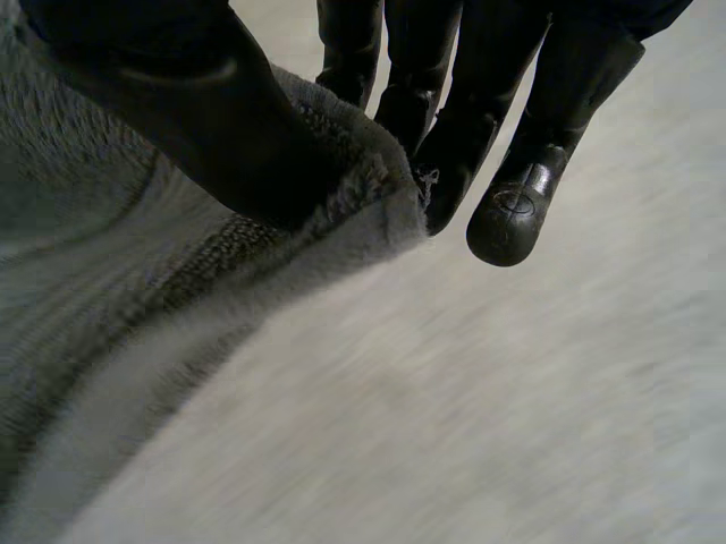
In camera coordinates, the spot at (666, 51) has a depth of 29.5 inches.
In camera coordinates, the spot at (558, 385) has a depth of 22.9 inches.
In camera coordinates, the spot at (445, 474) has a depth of 21.1 inches.
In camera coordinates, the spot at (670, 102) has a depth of 28.4 inches.
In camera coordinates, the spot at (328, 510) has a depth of 20.0 inches.
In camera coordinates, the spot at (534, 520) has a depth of 21.1 inches.
